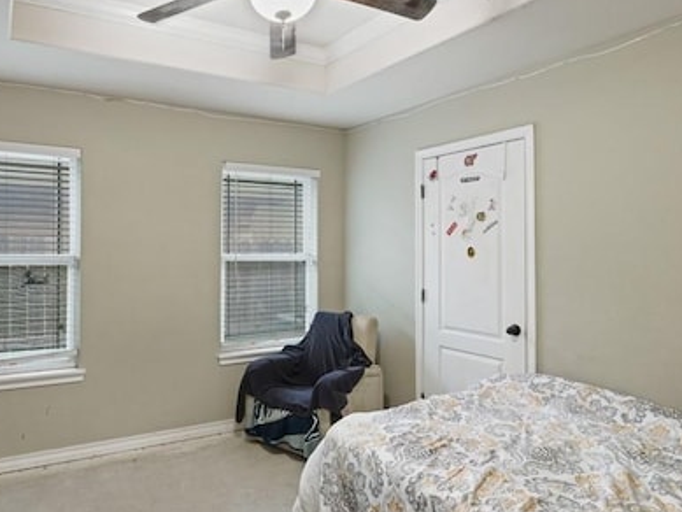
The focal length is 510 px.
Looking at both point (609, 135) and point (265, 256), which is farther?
point (265, 256)

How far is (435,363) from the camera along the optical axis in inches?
149

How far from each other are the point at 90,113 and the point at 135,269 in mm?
1110

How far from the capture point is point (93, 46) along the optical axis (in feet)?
8.50

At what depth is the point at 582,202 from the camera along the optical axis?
9.99ft

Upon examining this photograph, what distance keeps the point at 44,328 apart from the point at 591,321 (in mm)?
3283

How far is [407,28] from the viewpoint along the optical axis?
9.69ft

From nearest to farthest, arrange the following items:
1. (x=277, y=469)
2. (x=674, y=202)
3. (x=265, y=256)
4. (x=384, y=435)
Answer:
(x=384, y=435) → (x=674, y=202) → (x=277, y=469) → (x=265, y=256)

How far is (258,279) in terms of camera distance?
4.15m

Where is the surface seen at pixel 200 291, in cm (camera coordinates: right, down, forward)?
(-106, 27, 373)

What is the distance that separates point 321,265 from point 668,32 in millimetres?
2707

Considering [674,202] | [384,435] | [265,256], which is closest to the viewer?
[384,435]

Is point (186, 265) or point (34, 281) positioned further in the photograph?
point (186, 265)

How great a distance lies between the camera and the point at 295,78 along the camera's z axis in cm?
338

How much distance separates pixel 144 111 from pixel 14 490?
100 inches

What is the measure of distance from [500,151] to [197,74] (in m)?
1.93

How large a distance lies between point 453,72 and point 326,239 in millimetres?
1784

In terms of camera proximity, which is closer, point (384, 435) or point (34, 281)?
point (384, 435)

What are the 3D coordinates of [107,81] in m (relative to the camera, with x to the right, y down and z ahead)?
(-1.46, -1.10, 3.00)

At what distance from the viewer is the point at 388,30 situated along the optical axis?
305 cm

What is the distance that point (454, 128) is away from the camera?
3.66 meters

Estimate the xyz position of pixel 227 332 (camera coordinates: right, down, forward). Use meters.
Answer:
(-0.91, 0.60, 3.97)

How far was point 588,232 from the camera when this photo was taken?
3026 mm
